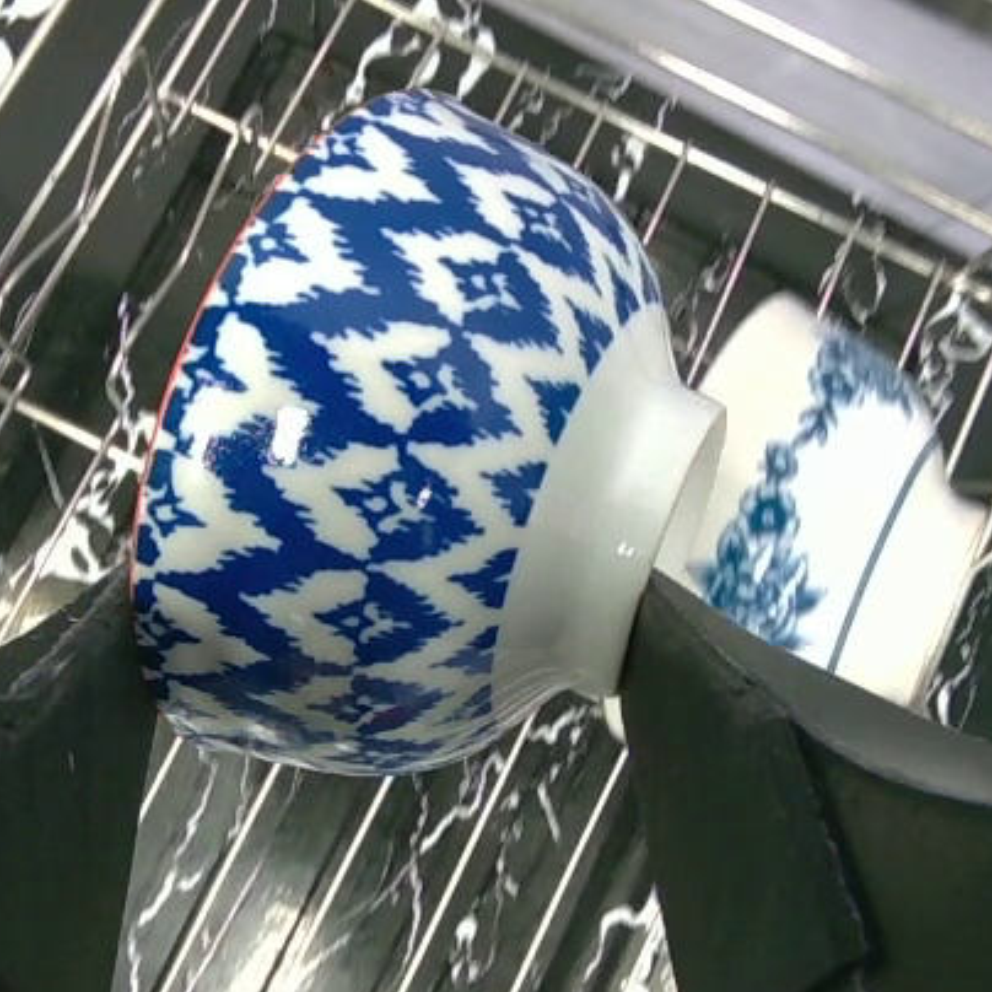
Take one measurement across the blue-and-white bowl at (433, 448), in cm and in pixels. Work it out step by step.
Real size ~ 6.7 cm
Edge pixels: (184, 350), (643, 583)
Size in the image = sqrt((643 - 184)**2 + (583 - 350)**2) = 515 px
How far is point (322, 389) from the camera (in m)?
0.11
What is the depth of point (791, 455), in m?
0.20
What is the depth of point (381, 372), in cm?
11.2
